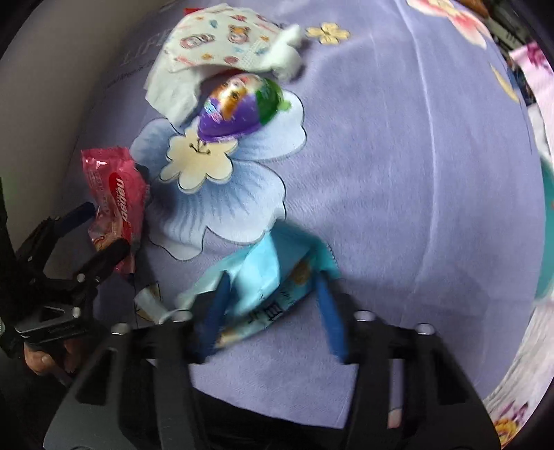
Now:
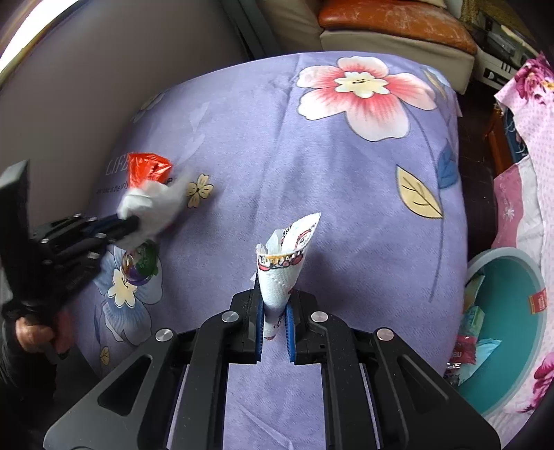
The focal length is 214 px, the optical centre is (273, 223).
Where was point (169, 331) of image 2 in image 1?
on the gripper
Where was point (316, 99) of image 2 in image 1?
[417, 3]
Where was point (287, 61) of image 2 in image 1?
out of view
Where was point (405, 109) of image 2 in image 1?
[479, 33]
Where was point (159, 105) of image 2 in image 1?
out of view
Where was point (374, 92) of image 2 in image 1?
[455, 15]
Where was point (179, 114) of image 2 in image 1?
out of view
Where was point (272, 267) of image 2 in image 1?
moved
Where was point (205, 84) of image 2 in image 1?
out of view
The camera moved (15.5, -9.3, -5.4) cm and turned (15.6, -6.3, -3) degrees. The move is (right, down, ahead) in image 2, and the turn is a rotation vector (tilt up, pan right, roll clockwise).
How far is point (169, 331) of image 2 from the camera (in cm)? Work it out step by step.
Same point in image 1: it moves with the camera, so can't triangulate
Estimated depth ≈ 6.1 cm
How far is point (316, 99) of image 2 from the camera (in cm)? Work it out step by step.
Same point in image 1: (417, 3)
Lens distortion: too large to triangulate
Estimated depth ≈ 19.6 cm
